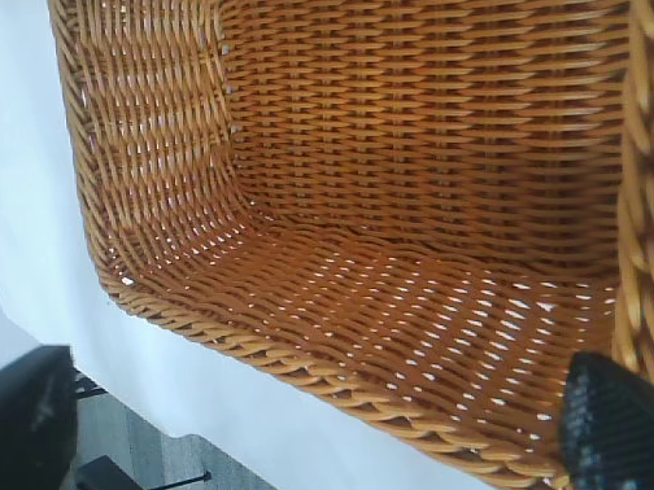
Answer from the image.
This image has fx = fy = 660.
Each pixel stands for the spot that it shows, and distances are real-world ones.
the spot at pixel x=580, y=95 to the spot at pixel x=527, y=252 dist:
63 mm
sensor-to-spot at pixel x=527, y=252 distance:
262 mm
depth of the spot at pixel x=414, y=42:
276 mm
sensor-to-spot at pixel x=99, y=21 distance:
316 mm
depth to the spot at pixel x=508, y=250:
268 mm
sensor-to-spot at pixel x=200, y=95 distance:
358 mm
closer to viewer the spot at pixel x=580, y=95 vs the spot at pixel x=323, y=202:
The spot at pixel x=580, y=95
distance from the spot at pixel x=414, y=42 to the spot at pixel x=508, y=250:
94 mm
